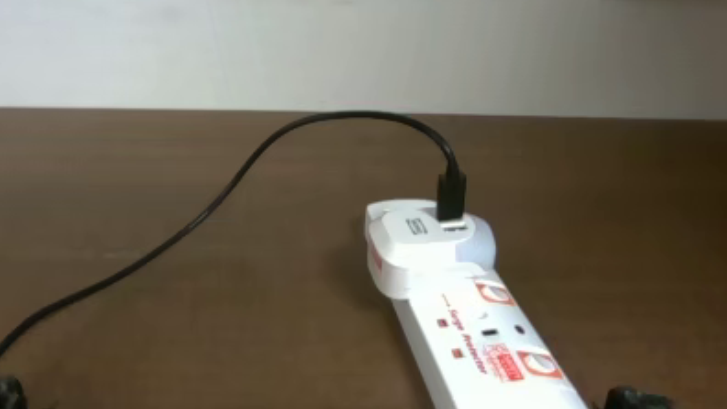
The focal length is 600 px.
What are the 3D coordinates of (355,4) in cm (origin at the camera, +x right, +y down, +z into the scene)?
(-0.9, -19.3, 57.2)

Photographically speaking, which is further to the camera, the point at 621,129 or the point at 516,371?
the point at 621,129

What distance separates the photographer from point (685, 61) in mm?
651

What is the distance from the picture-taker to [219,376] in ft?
1.022

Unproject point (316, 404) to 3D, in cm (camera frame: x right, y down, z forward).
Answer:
(-2.4, 10.1, 30.3)

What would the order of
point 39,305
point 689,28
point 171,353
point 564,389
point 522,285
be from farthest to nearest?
1. point 689,28
2. point 522,285
3. point 39,305
4. point 171,353
5. point 564,389

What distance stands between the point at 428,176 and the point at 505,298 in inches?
7.56

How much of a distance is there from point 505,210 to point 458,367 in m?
0.212

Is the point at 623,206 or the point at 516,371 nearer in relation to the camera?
the point at 516,371

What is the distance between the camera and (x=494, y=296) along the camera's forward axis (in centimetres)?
34.6

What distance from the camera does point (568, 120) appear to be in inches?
25.88

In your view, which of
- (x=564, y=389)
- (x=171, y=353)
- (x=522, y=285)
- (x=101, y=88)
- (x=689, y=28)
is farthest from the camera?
(x=689, y=28)

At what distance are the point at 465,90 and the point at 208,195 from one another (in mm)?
306

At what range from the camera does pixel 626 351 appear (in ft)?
1.177

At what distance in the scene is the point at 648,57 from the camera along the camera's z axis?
0.643 m

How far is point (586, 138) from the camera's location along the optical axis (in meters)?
0.623

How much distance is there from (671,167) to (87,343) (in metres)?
0.523

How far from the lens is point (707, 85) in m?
0.669

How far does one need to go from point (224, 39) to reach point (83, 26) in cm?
13.4

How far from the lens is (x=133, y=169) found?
491 mm

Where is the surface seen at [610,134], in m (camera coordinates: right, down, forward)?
(0.255, -0.073, 0.637)

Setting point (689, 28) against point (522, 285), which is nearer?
point (522, 285)

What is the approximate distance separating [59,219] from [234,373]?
203 mm
